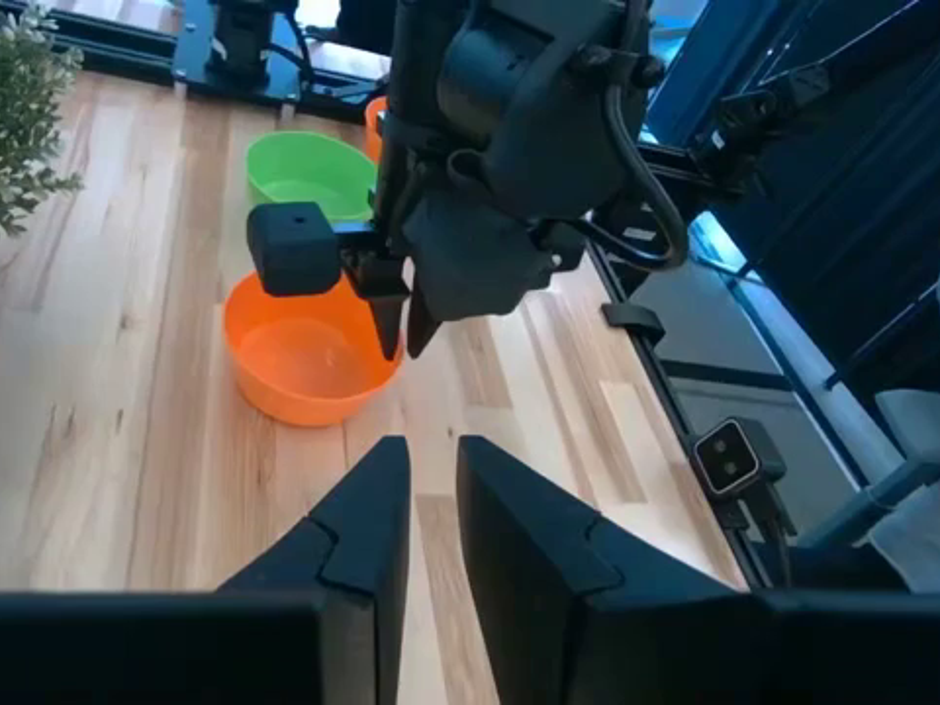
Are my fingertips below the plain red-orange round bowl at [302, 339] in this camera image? yes
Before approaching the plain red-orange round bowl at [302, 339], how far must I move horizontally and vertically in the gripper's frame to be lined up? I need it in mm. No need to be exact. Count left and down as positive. [+66, +87]
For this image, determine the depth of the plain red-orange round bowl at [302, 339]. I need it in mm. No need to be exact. 455
